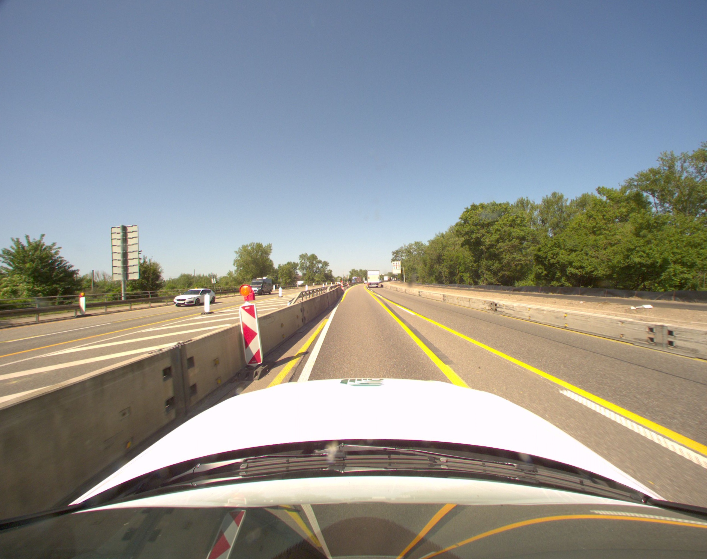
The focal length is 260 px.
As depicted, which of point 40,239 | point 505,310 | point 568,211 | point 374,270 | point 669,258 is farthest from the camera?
point 568,211

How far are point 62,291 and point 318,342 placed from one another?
88.8 ft

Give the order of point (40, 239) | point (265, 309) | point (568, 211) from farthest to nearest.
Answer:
point (568, 211) > point (40, 239) > point (265, 309)

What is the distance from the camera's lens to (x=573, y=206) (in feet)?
188

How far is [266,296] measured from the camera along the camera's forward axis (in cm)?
3635

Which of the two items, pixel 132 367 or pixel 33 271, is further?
pixel 33 271

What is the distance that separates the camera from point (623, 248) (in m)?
14.9

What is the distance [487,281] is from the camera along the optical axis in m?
32.9

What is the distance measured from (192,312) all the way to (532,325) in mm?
19416

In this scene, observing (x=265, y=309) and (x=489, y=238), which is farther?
(x=489, y=238)

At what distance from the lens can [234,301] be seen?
2861cm

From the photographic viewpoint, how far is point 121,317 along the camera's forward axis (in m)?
16.2

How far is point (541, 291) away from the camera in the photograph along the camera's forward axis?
2169 cm

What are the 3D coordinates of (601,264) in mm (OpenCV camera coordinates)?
(15849, -864, 17241)

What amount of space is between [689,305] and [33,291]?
3858cm

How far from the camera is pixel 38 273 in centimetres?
2079

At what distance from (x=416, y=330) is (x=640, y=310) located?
9.26m

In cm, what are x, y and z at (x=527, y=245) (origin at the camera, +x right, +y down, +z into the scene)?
(1757, -329, 2750)

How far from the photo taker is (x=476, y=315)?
1087 cm

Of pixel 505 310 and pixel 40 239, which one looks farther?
pixel 40 239

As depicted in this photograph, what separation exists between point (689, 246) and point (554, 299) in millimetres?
6059

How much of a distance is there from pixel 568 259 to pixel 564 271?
7.16ft

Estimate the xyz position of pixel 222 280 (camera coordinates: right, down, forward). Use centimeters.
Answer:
(-3141, 64, 6102)
